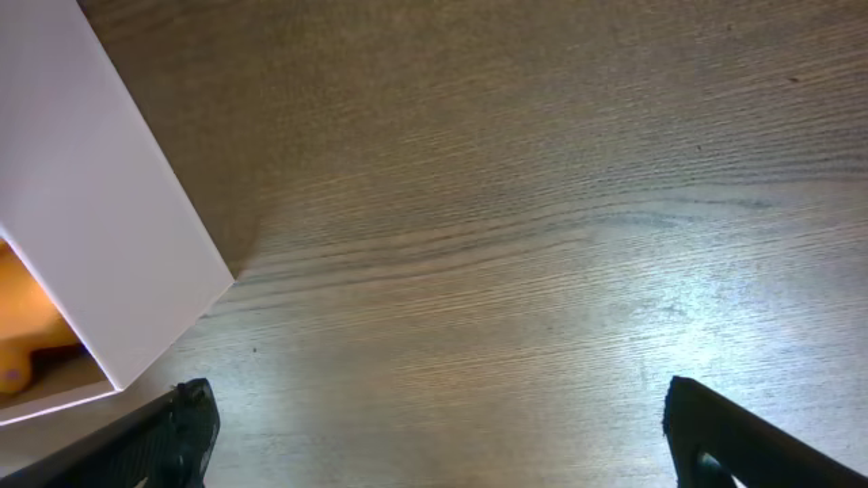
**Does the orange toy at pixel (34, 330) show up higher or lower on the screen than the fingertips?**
The orange toy at pixel (34, 330) is higher in the picture.

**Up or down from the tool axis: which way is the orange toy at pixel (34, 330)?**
In the gripper's frame, the vertical direction toward the orange toy at pixel (34, 330) is down.

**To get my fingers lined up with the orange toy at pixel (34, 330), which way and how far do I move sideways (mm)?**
Roughly 211 mm left for the orange toy at pixel (34, 330).

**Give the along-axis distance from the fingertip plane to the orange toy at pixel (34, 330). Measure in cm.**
About 11.8 cm.

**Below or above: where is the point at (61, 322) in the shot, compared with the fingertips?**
In the shot, the point at (61, 322) is above the fingertips.

